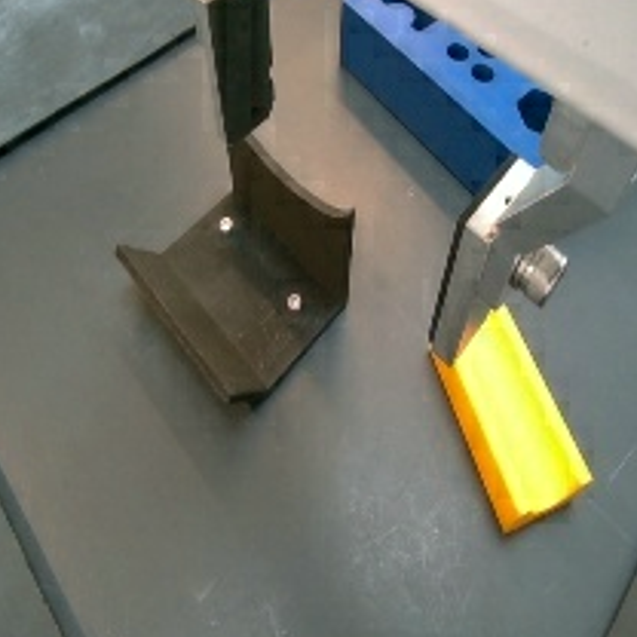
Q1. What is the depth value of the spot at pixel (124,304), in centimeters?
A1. Estimated at 34.3 cm.

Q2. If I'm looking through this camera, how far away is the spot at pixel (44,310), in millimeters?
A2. Depth: 340 mm.

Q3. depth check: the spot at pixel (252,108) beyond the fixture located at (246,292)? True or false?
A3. false

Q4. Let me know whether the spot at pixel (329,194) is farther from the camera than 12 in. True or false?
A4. true

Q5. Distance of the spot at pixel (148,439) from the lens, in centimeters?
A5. Close to 30.1 cm.

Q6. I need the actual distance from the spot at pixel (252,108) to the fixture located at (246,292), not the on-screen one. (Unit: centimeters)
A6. They're about 18.0 cm apart.

